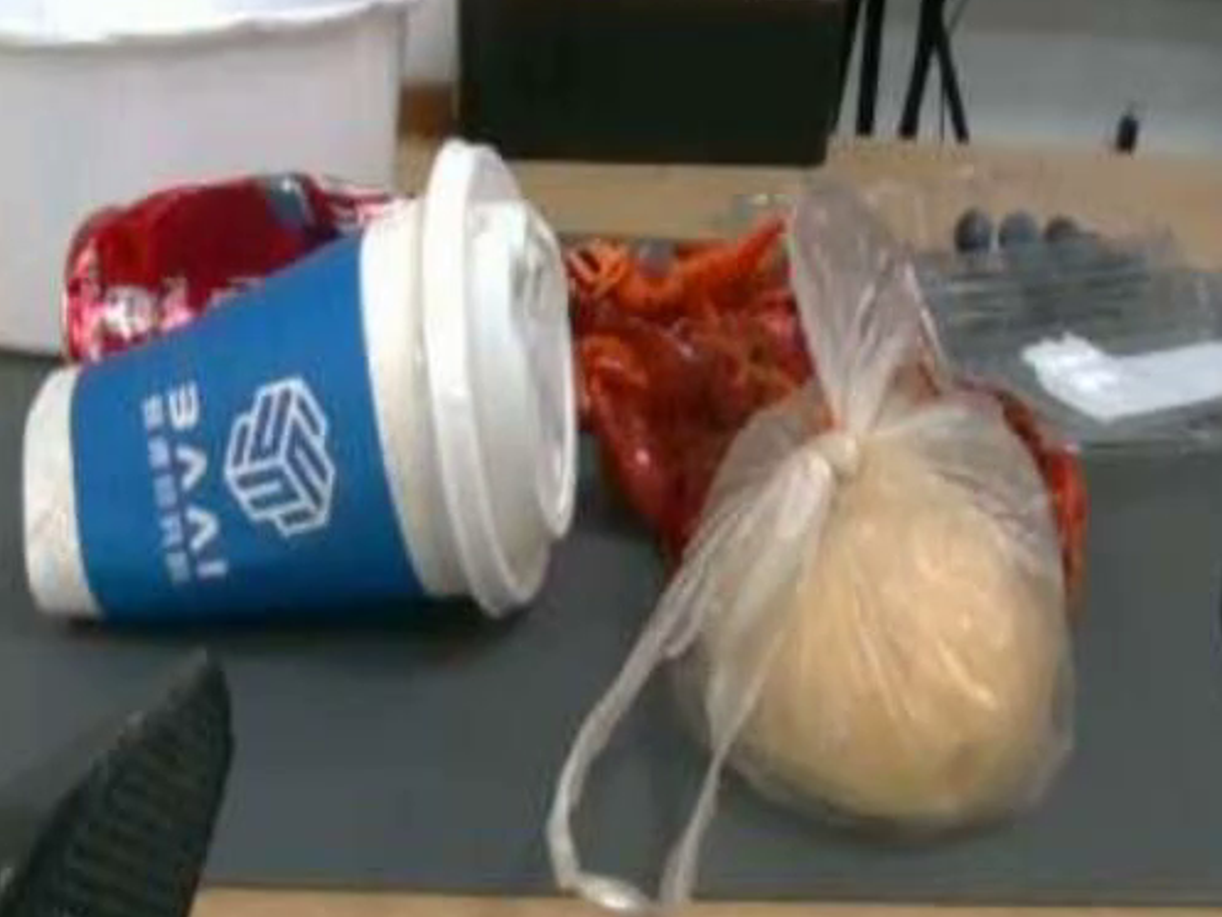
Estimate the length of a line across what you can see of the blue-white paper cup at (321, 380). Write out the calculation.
Actual span ≈ 13.3 cm
Opposite edges: (44, 386), (572, 376)
Span in the image = sqrt((572 - 44)^2 + (386 - 376)^2) = 528 px
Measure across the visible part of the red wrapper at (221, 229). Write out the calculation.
Actual span ≈ 7.9 cm
Opposite edges: (66, 302), (325, 181)
Span in the image = sqrt((325 - 66)^2 + (302 - 181)^2) = 286 px
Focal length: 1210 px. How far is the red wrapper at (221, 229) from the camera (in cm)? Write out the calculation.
Depth = focal length * actual span / span in the image = 1210 * 7.9 / 286 = 33.4 cm
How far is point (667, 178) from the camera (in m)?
0.701
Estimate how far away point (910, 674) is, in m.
0.243
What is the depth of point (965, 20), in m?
2.709
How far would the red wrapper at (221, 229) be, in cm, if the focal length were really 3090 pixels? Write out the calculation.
Depth = focal length * actual span / span in the image = 3090 * 7.9 / 286 = 85.4 cm
